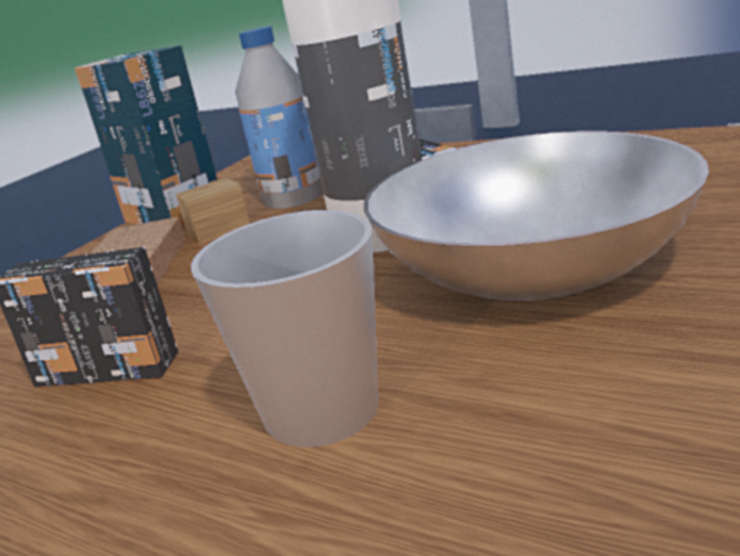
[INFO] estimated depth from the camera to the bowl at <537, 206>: 47.7 centimetres
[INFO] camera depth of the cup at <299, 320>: 26.9 centimetres
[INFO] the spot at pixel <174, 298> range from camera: 48.1 centimetres
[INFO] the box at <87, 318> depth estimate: 36.9 centimetres
